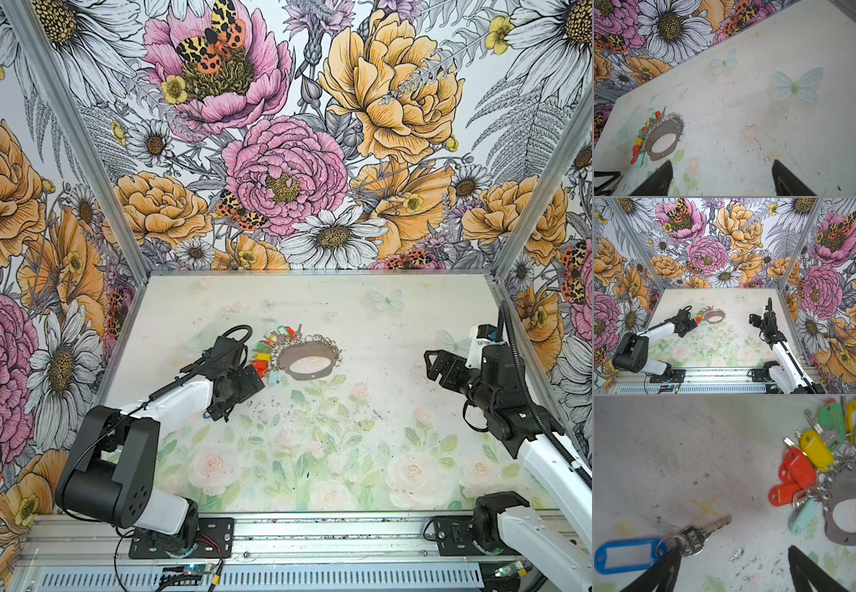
How far must I push the gripper forward so the fingertips line up with the loose key located at 700,535? Use a full sentence.
The forward offset of the loose key located at 700,535 from the gripper's fingertips along the gripper's axis is 1.5 cm.
The blue tag located at 627,555 is how far from the camera? Use a full sentence.
The blue tag located at 627,555 is at a depth of 9.0 cm.
The loose key located at 700,535 on the left side of the tool? Yes or no?
Yes
Tell me the sideways distance I'd have to cover to line up with the blue tag located at 627,555. Use a full sentence.
Centering the tool tip on the blue tag located at 627,555 calls for a sideways translation of 8.7 cm left.
